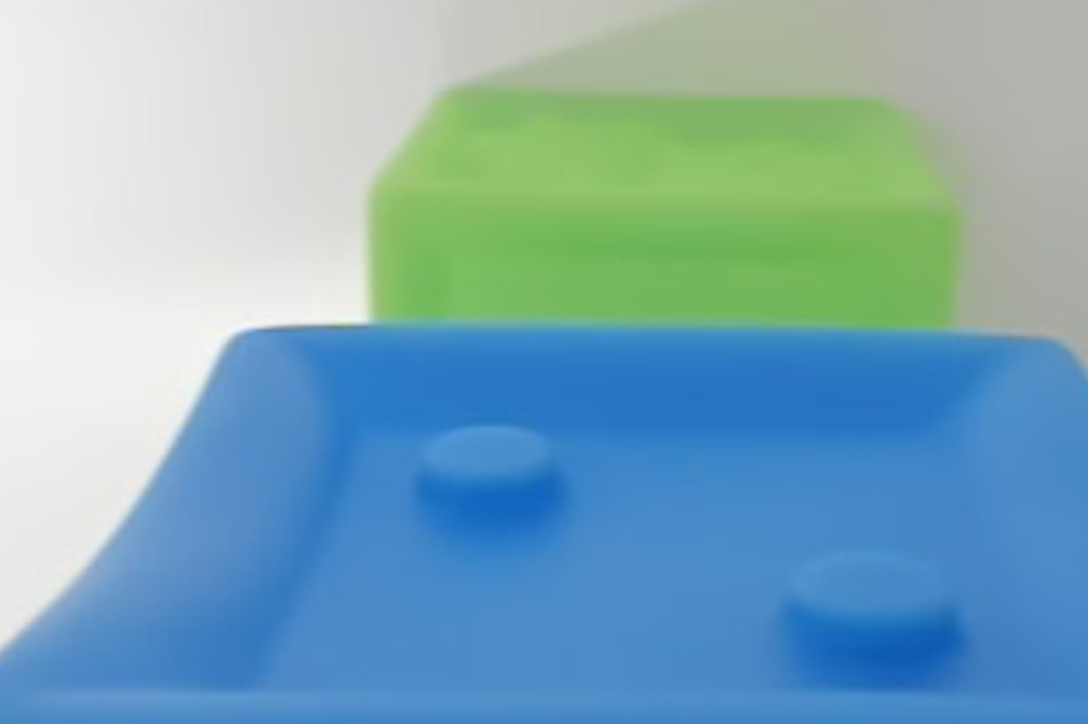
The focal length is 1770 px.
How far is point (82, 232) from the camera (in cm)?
21.7
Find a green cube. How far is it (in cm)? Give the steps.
Location: (526, 204)
Edge pixels: (372, 203), (956, 210)
Size in the image = √((956 − 372)² + (210 − 203)²) = 584 px
Actual size ≈ 5.4 cm
Distance = focal length × actual size / size in the image = 1770 × 5.4 / 584 = 16.4 cm
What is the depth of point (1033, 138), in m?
0.212
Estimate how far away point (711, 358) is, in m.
0.106
